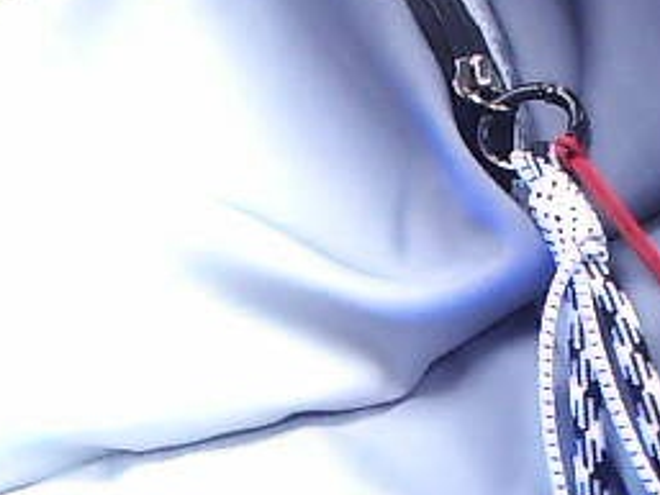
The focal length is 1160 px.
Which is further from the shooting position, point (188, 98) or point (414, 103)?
point (188, 98)

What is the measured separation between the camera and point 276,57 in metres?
0.311

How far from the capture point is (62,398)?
27.3 cm

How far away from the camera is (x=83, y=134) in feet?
1.069

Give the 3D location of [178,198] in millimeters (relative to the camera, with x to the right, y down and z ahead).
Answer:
(-38, -12, 294)

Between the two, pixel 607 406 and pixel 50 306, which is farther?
pixel 50 306

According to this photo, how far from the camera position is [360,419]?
10.00 inches

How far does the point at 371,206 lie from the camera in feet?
0.863

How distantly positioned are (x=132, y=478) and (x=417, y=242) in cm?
8.4

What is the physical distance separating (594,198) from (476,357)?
0.042 metres

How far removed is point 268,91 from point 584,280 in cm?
11.4

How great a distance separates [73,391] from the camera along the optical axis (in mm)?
274

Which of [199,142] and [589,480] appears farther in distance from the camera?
[199,142]

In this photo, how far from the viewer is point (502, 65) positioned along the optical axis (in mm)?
264

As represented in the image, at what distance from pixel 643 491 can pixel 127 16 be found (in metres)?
0.233

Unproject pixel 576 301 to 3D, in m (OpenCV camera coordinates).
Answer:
(0.047, 0.010, 0.223)

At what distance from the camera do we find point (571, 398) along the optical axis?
0.221m
